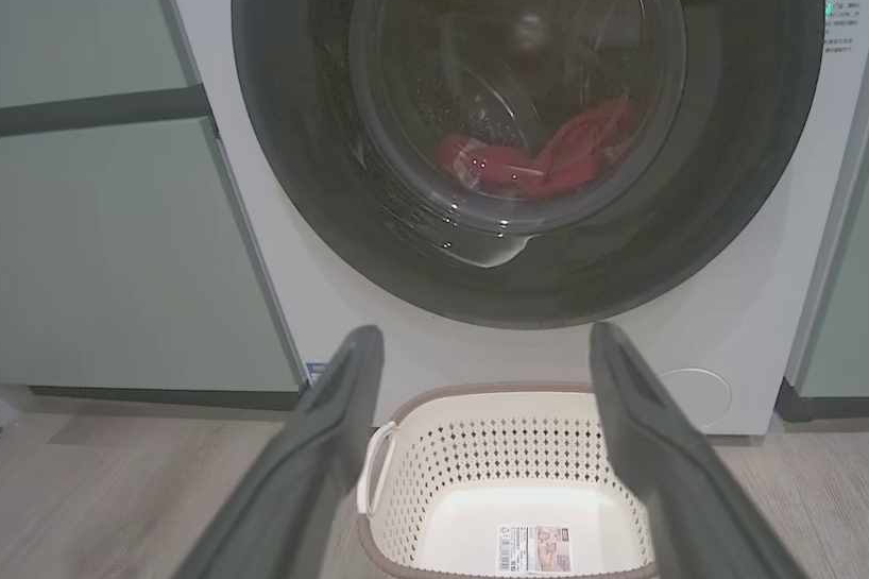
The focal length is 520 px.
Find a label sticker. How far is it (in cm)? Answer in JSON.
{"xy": [532, 544], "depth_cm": 62.3}
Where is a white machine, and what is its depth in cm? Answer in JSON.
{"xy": [532, 90], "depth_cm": 58.1}
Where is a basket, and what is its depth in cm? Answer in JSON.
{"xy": [499, 499], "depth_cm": 68.1}
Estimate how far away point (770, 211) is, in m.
0.524
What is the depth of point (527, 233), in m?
0.571
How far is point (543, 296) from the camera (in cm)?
56.3
